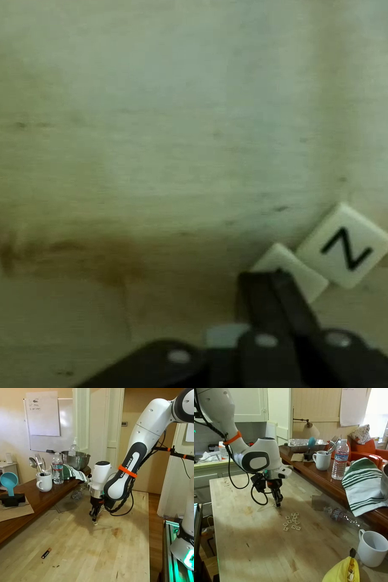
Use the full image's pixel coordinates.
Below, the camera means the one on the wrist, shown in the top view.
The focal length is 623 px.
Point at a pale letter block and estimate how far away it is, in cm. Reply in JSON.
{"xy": [304, 277], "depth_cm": 17.2}
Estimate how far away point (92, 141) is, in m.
0.158
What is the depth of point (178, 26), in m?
0.145
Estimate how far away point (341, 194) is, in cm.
16.2
